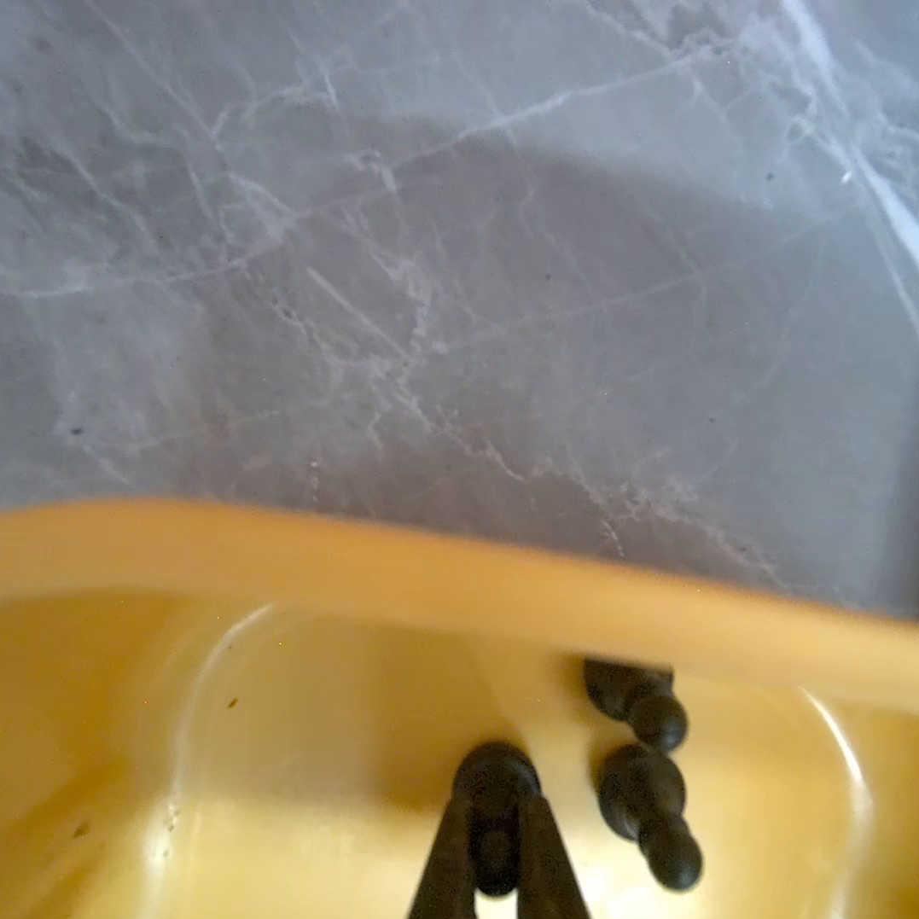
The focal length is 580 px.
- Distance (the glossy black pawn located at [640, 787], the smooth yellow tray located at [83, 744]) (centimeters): 9.0
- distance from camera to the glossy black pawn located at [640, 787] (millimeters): 99
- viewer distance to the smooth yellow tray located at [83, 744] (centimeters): 8.9
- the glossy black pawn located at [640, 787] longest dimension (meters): 0.022
